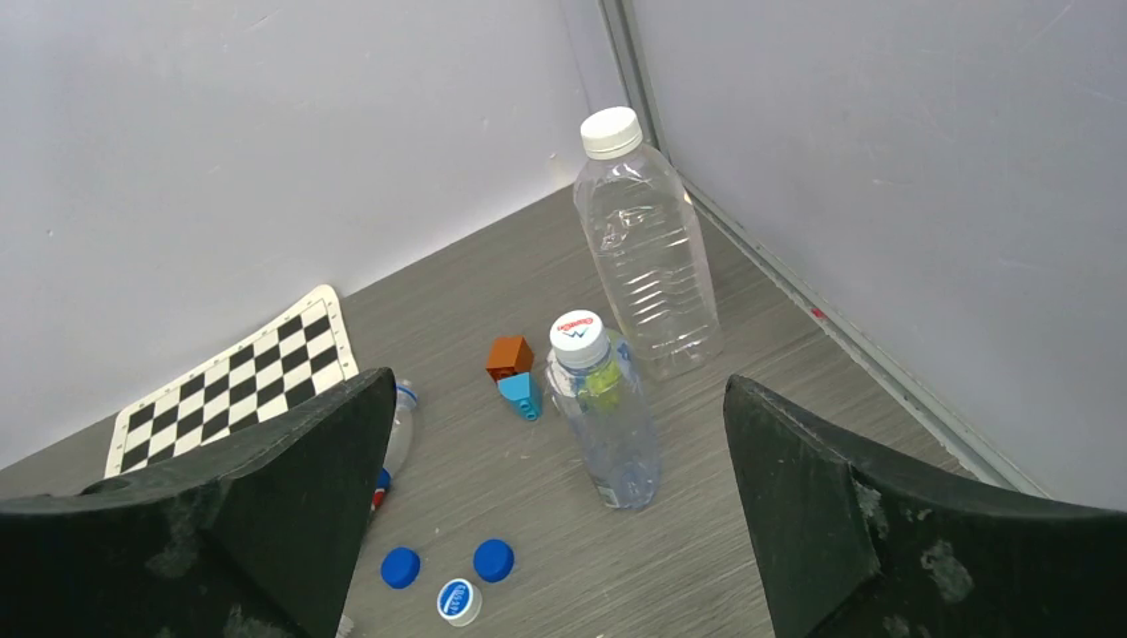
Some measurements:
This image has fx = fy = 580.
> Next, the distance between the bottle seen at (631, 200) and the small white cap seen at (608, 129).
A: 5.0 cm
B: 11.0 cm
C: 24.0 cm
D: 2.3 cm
A
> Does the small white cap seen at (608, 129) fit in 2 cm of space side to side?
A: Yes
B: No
B
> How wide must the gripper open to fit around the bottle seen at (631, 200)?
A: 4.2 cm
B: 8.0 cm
B
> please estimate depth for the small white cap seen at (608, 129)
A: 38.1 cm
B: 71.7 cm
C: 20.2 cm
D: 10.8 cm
A
